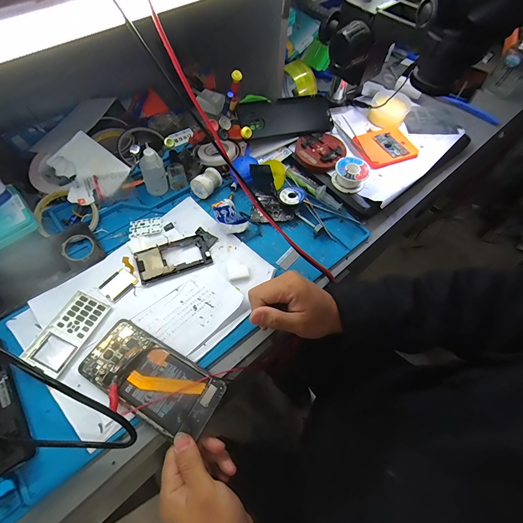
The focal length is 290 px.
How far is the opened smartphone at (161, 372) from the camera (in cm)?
32.9
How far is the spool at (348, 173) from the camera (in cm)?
48.3
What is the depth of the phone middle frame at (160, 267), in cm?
42.1
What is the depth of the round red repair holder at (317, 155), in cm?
50.8
